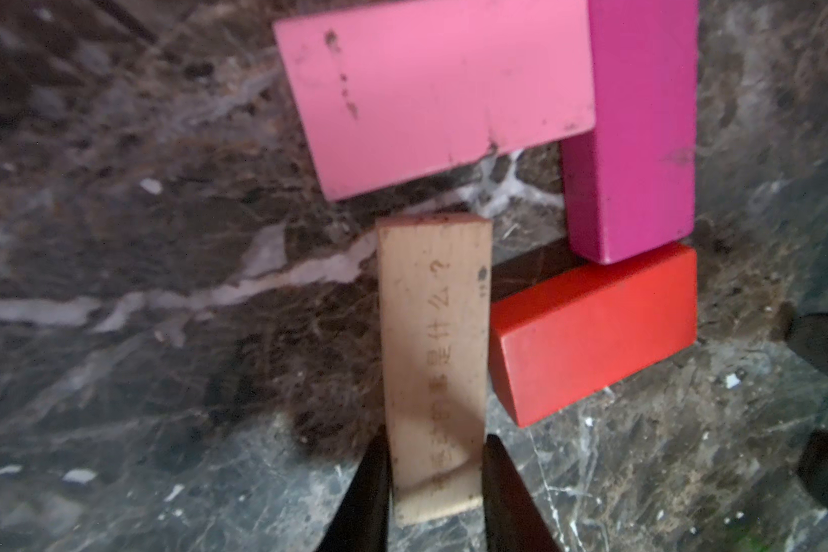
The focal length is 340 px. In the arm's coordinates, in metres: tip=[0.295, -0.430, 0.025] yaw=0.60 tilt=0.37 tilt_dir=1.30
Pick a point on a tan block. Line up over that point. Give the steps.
Tan block: at (436, 323)
Going straight down, the gripper lands at: (435, 453)
Gap right in the image ≈ -0.003 m
Gap up in the image ≈ 0.041 m
Image right, in the arm's axes = (cos(yaw), sin(yaw)) = (cos(0.60), sin(0.60)) = (0.825, 0.565)
Image up, in the arm's axes = (-sin(yaw), cos(yaw)) = (-0.565, 0.825)
Move = gap right * image right + gap up * image up = -0.003 * (0.825, 0.565) + 0.041 * (-0.565, 0.825) = (-0.026, 0.032) m
Goal = tip + move = (0.295, -0.430) + (-0.026, 0.032) = (0.269, -0.398) m
Length of the move = sqrt((-0.026)^2 + 0.032^2) = 0.041 m
Lined up before moving (within 0.02 m)? 0.041 >= 0.02, so no
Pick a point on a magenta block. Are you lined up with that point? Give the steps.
Magenta block: at (639, 109)
Going straight down, the gripper lands at: (435, 453)
Gap right in the image ≈ 0.045 m
Gap up in the image ≈ 0.084 m
Image right, in the arm's axes = (cos(yaw), sin(yaw)) = (cos(0.60), sin(0.60)) = (0.825, 0.565)
Image up, in the arm's axes = (-sin(yaw), cos(yaw)) = (-0.565, 0.825)
Move = gap right * image right + gap up * image up = 0.045 * (0.825, 0.565) + 0.084 * (-0.565, 0.825) = (-0.010, 0.095) m
Goal = tip + move = (0.295, -0.430) + (-0.010, 0.095) = (0.285, -0.335) m
Length of the move = sqrt((-0.010)^2 + 0.095^2) = 0.096 m
Lined up (within 0.02 m)? 0.096 >= 0.02, so no
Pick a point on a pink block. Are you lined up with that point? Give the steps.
Pink block: at (431, 83)
Going straight down, the gripper lands at: (435, 453)
Gap right in the image ≈ -0.003 m
Gap up in the image ≈ 0.087 m
Image right, in the arm's axes = (cos(yaw), sin(yaw)) = (cos(0.60), sin(0.60)) = (0.825, 0.565)
Image up, in the arm's axes = (-sin(yaw), cos(yaw)) = (-0.565, 0.825)
Move = gap right * image right + gap up * image up = -0.003 * (0.825, 0.565) + 0.087 * (-0.565, 0.825) = (-0.052, 0.070) m
Goal = tip + move = (0.295, -0.430) + (-0.052, 0.070) = (0.243, -0.360) m
Length of the move = sqrt((-0.052)^2 + 0.070^2) = 0.087 m
Lined up (within 0.02 m)? 0.087 >= 0.02, so no
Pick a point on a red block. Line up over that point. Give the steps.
Red block: at (592, 333)
Going straight down, the gripper lands at: (435, 453)
Gap right in the image ≈ 0.041 m
Gap up in the image ≈ 0.033 m
Image right, in the arm's axes = (cos(yaw), sin(yaw)) = (cos(0.60), sin(0.60)) = (0.825, 0.565)
Image up, in the arm's axes = (-sin(yaw), cos(yaw)) = (-0.565, 0.825)
Move = gap right * image right + gap up * image up = 0.041 * (0.825, 0.565) + 0.033 * (-0.565, 0.825) = (0.015, 0.050) m
Goal = tip + move = (0.295, -0.430) + (0.015, 0.050) = (0.310, -0.380) m
Length of the move = sqrt(0.015^2 + 0.050^2) = 0.052 m
Lined up before moving (within 0.02 m)? 0.052 >= 0.02, so no
